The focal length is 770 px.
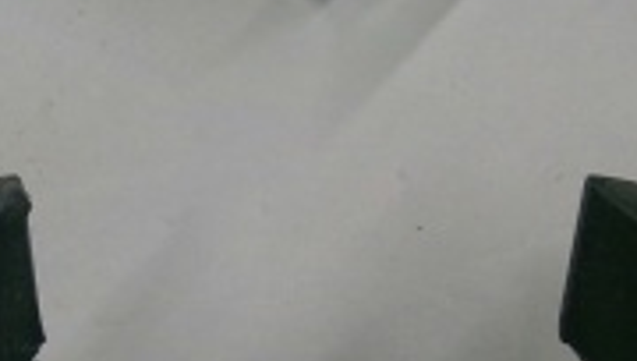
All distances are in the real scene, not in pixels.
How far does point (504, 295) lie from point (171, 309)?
58mm

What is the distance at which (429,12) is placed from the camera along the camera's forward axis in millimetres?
169

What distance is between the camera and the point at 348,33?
0.170 m

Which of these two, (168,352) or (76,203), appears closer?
(168,352)

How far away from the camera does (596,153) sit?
139 mm

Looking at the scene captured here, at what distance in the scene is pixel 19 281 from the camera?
0.325 feet

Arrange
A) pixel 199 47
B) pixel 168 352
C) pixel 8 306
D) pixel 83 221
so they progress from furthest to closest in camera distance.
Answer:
pixel 199 47, pixel 83 221, pixel 168 352, pixel 8 306

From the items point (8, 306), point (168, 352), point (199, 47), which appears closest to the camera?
point (8, 306)

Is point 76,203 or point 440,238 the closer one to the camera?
point 440,238

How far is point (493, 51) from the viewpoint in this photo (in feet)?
0.521

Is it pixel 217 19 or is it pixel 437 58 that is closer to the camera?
pixel 437 58

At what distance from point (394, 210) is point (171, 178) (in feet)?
0.153

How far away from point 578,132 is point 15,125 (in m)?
0.121

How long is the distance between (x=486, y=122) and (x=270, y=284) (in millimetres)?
51

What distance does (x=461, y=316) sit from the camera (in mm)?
125

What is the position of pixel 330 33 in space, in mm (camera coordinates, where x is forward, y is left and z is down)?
(172, -2, -31)

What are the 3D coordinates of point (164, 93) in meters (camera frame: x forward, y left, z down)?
(0.172, 0.034, -0.019)

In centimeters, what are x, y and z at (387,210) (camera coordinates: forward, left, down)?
(14.1, -1.2, 0.6)

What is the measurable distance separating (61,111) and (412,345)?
100 millimetres

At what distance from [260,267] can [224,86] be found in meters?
0.048

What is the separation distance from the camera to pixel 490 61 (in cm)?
15.7

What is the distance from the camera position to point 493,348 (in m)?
0.120

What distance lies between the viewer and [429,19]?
16.7 cm
